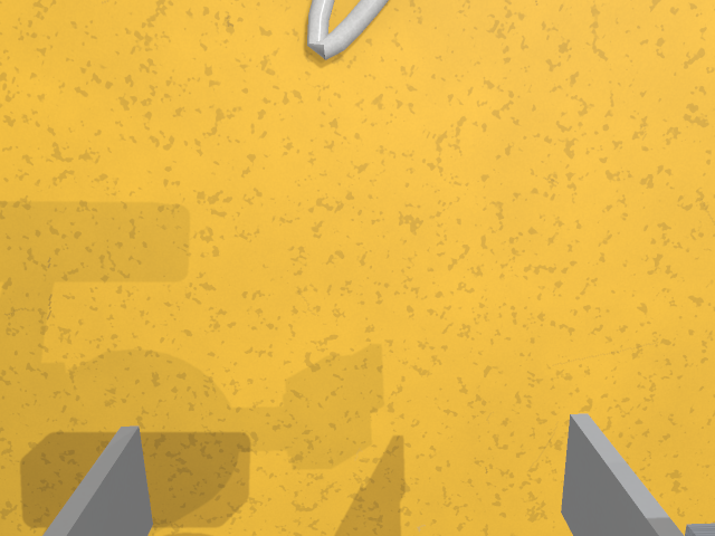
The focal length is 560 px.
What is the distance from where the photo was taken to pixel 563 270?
0.195 metres

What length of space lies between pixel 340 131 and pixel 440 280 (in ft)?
0.202

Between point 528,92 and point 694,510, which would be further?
point 694,510

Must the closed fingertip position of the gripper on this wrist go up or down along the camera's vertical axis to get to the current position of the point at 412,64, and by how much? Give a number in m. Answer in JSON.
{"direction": "up", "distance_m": 0.107}

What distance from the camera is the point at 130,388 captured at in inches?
7.98

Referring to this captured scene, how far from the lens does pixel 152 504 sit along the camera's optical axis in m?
0.213

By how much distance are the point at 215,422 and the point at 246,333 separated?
3.7cm

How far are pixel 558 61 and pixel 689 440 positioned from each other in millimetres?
147

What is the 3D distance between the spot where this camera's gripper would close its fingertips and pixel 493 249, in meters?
0.103

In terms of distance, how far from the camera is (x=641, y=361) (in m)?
0.203

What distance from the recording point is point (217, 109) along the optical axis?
0.183m

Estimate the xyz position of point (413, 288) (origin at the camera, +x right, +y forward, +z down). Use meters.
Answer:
(0.020, 0.196, 0.007)

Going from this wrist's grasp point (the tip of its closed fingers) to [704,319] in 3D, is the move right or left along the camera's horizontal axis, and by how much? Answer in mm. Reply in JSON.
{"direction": "right", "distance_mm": 124}

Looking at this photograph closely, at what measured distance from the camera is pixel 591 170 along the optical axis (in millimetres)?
188

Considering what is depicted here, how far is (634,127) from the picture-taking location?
185mm

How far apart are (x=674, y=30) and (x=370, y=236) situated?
117 mm

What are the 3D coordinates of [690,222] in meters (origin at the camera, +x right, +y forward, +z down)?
(0.114, 0.192, -0.016)

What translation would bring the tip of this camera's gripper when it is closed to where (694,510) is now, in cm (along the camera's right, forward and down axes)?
(13.0, 10.0, 5.2)

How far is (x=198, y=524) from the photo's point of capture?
0.215 m

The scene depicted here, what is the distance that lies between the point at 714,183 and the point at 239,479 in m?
0.199

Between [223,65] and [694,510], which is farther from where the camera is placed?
[694,510]

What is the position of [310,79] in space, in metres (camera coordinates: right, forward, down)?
(-0.015, 0.181, -0.061)

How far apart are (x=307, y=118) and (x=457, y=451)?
0.433 ft

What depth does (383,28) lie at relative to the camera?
0.178 metres

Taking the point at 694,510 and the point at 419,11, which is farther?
the point at 694,510
